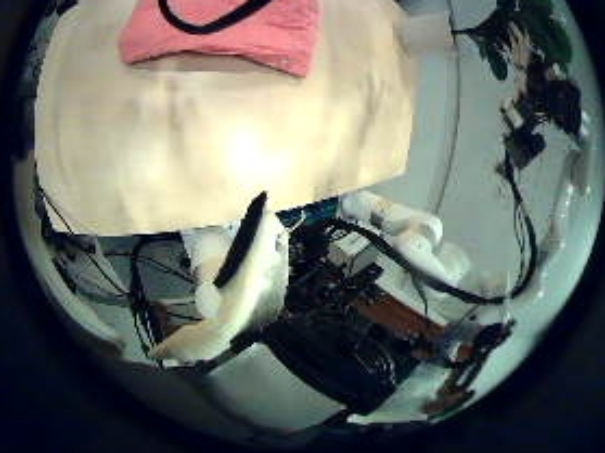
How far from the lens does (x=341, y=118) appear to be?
33.1 centimetres

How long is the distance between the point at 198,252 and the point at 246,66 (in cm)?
33.6

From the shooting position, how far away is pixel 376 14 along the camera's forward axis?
16.8 cm

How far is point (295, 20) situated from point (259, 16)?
6.6 centimetres

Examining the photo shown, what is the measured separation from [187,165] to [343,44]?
437 millimetres

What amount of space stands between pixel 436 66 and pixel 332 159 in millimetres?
1096

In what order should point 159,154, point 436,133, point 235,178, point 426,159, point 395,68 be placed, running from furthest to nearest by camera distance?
point 426,159 → point 436,133 → point 395,68 → point 235,178 → point 159,154

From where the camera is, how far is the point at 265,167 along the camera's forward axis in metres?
0.305

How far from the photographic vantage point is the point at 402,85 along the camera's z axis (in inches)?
15.27

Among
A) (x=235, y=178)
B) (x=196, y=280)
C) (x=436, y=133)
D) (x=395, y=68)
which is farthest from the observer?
(x=436, y=133)

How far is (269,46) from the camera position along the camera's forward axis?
140 mm

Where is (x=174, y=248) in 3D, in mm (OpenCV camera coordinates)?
(-402, 110, 475)

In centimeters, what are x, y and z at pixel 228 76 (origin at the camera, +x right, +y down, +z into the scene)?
(-12.6, -22.0, 17.0)

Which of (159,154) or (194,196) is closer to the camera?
(159,154)

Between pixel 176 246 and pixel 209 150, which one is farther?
pixel 176 246

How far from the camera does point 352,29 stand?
187 millimetres

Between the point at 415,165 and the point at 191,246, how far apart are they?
131.1 centimetres

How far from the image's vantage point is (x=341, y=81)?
0.270 metres

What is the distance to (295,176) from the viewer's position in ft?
1.168

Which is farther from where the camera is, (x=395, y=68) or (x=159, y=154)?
(x=395, y=68)

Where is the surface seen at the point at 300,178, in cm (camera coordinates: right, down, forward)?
(-0.5, -10.6, 36.6)

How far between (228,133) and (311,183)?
224 mm

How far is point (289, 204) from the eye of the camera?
0.391 m
